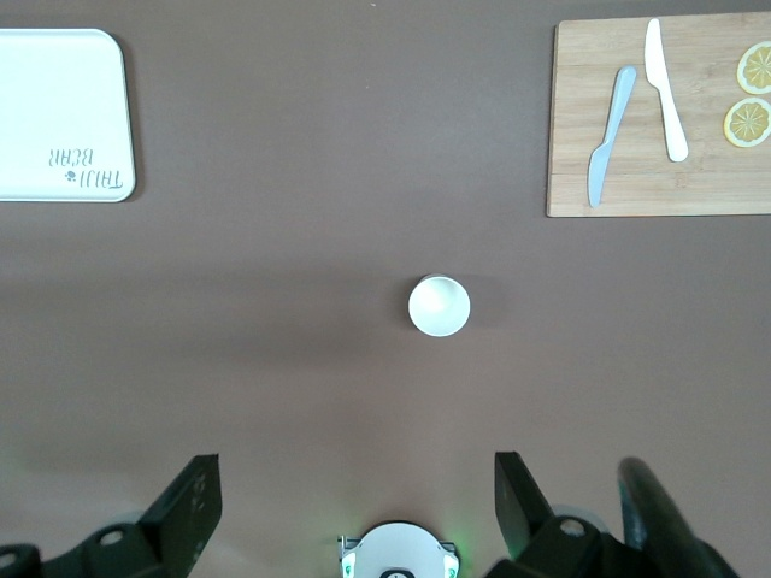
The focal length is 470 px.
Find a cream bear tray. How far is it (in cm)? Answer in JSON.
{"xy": [48, 72], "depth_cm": 62.2}
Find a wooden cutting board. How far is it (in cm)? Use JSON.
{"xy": [657, 114], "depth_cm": 58.3}
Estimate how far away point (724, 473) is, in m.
0.693
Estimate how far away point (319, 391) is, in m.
0.702
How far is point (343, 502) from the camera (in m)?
0.741
